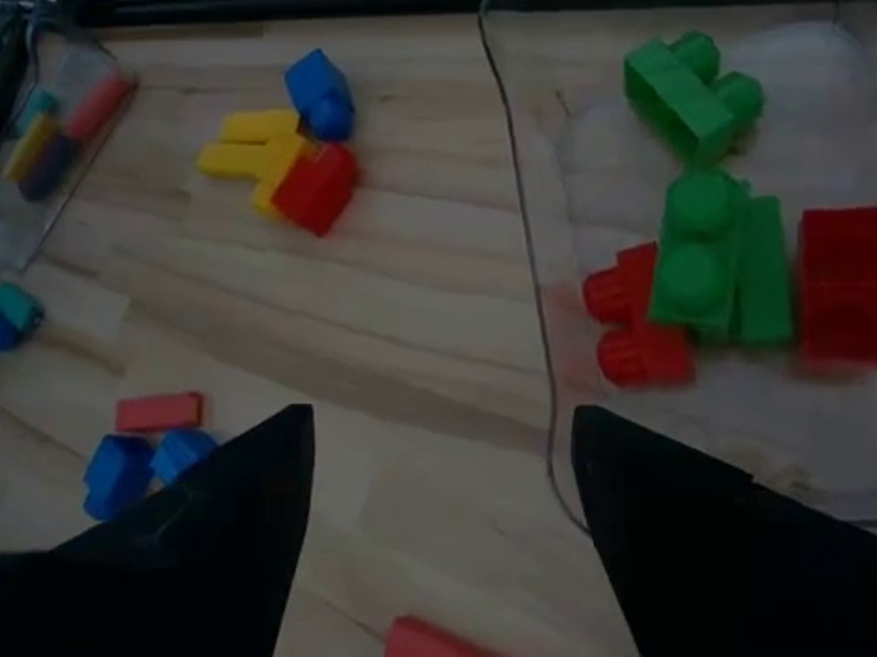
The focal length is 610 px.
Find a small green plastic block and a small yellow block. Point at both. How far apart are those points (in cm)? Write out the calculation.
Small green plastic block: at (764, 278), depth ≈ 25.8 cm
Small yellow block: at (43, 125), depth ≈ 58.9 cm
Offset across the image ≈ 53.0 cm
Depth offset = 58.9 - 25.8 = 33.1 cm
Straight-line distance = sqrt(offset across the image^2 + depth offset^2) = sqrt(53.0^2 + 33.1^2) = 62.5 cm
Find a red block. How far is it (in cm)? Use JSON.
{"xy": [151, 414], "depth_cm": 44.4}
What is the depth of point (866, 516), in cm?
25.2
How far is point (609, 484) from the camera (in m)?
0.091
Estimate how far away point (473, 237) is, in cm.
36.7
